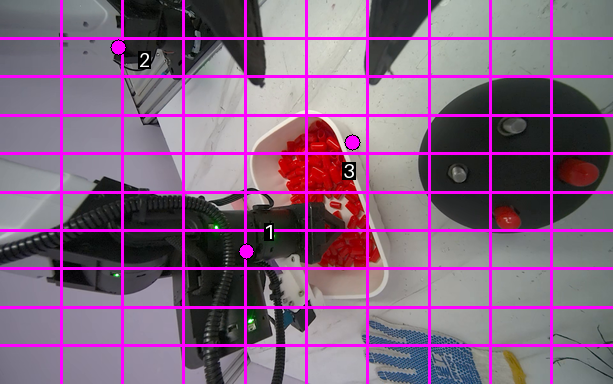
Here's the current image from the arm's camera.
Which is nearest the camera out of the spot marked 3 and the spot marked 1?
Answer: The spot marked 1.
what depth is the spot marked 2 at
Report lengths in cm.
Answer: 30.6 cm.
